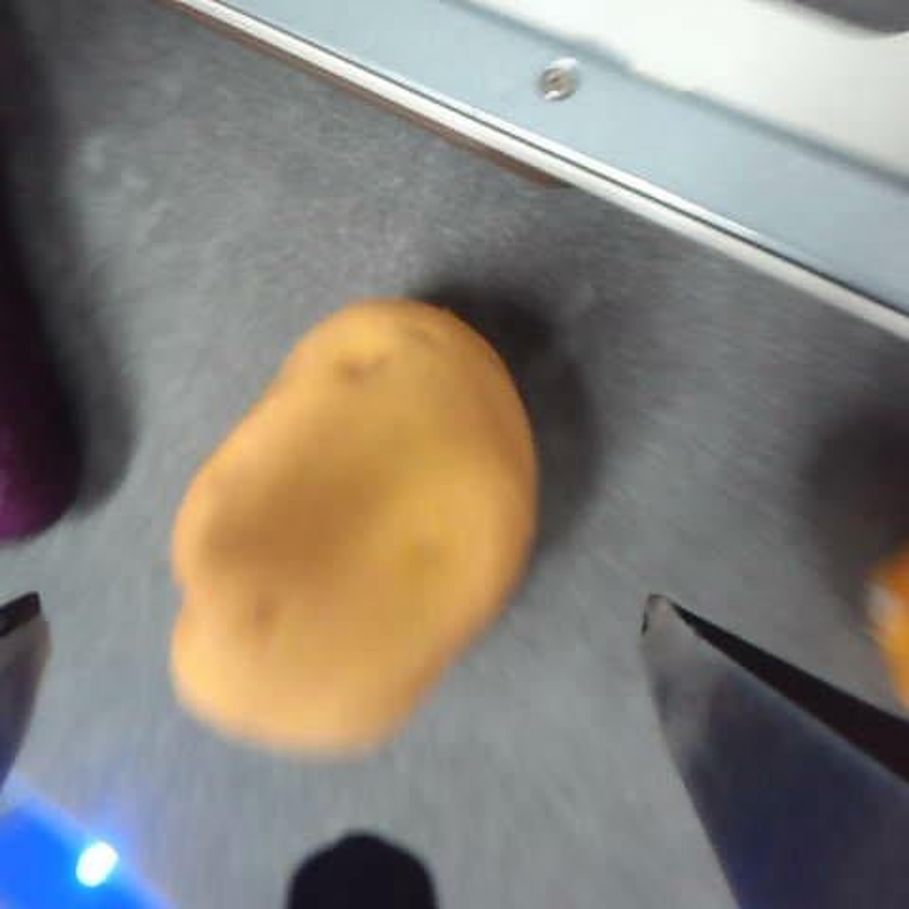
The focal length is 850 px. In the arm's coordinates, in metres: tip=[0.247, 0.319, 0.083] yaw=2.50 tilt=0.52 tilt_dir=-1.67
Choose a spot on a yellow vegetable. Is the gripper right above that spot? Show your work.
Yellow vegetable: pixel (908, 578)
Going straight down, the gripper lands at: (369, 607)
Error right in the image ≈ 0.090 m
Error up in the image ≈ 0.006 m
Image right, in the arm's axes = (cos(yaw), sin(yaw)) = (cos(2.50), sin(2.50)) = (-0.801, 0.598)
Image up, in the arm's axes = (-sin(yaw), cos(yaw)) = (-0.598, -0.801)
Move = error right × image right + error up × image up = 0.090 × (-0.801, 0.598) + 0.006 × (-0.598, -0.801) = (-0.076, 0.049) m
New position = tip + move = (0.247, 0.319) + (-0.076, 0.049) = (0.171, 0.368) m
Length of the move = √((-0.076)² + 0.049²) = 0.090 m
Lined up (within 0.02 m)? 0.090 ≥ 0.02, so no
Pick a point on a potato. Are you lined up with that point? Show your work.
Potato: pixel (356, 529)
Going straight down, the gripper lands at: (369, 607)
Error right in the image ≈ -0.002 m
Error up in the image ≈ 0.013 m
Image right, in the arm's axes = (cos(yaw), sin(yaw)) = (cos(2.50), sin(2.50)) = (-0.801, 0.598)
Image up, in the arm's axes = (-sin(yaw), cos(yaw)) = (-0.598, -0.801)
Move = error right × image right + error up × image up = -0.002 × (-0.801, 0.598) + 0.013 × (-0.598, -0.801) = (-0.006, -0.012) m
New position = tip + move = (0.247, 0.319) + (-0.006, -0.012) = (0.241, 0.307) m
Length of the move = √((-0.006)² + (-0.012)²) = 0.013 m
Lined up (within 0.02 m)? 0.013 < 0.02, so yes
